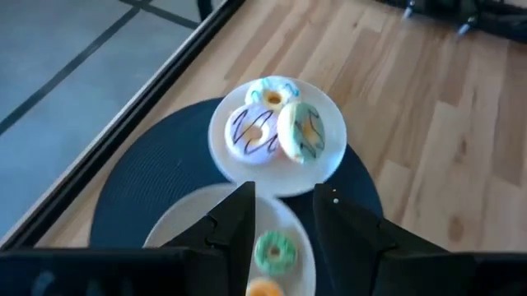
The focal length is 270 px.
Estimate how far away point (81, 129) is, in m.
1.53
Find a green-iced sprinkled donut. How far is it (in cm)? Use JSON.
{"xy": [275, 252], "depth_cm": 30.1}
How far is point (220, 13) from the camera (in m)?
0.50
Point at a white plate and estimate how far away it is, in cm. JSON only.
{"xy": [277, 218], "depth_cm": 32.1}
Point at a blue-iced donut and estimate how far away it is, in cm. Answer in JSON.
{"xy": [273, 90], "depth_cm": 38.5}
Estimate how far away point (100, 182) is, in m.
0.37
